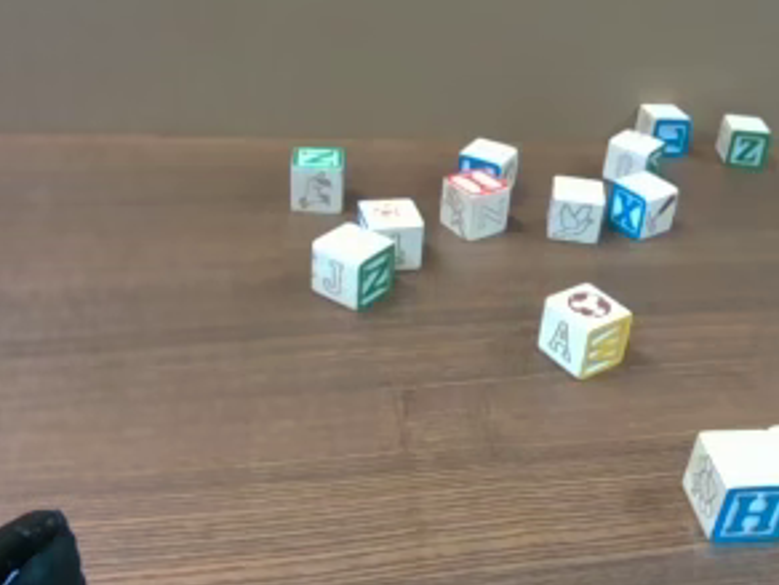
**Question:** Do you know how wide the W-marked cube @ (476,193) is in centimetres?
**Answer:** Approximately 3.9 centimeters

